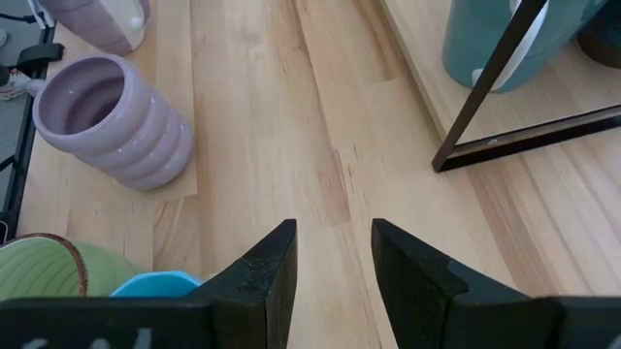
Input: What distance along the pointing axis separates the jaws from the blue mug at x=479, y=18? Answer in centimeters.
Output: I'd say 14.2 centimeters.
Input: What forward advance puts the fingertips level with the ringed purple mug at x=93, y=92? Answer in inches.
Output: About 7.1 inches, forward only.
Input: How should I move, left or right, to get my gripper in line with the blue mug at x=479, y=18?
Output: I'm going with right.
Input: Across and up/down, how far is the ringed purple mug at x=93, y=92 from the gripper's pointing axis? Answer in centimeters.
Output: Shift 19.6 centimeters to the left and 2.9 centimeters up.
